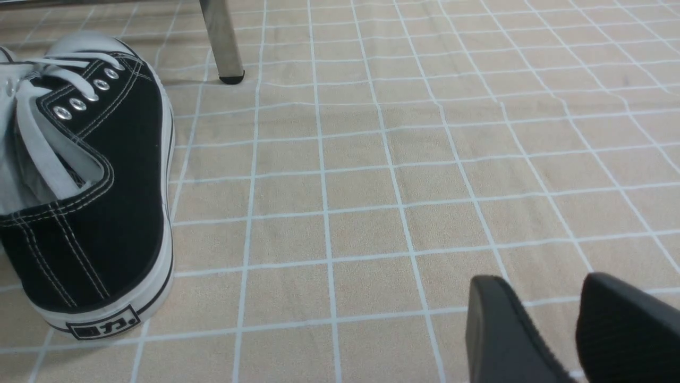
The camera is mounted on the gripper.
closer to camera (the surface at x=248, y=82 vs the surface at x=37, y=297) = the surface at x=37, y=297
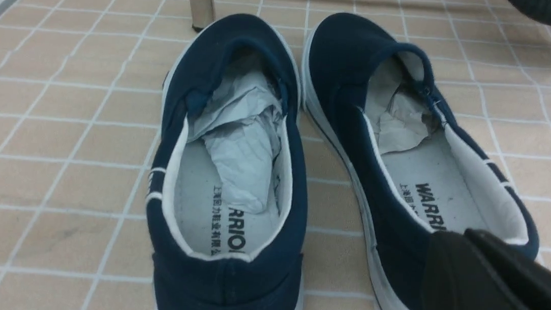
closer to camera (the surface at x=165, y=197 vs the surface at x=504, y=16) = the surface at x=165, y=197
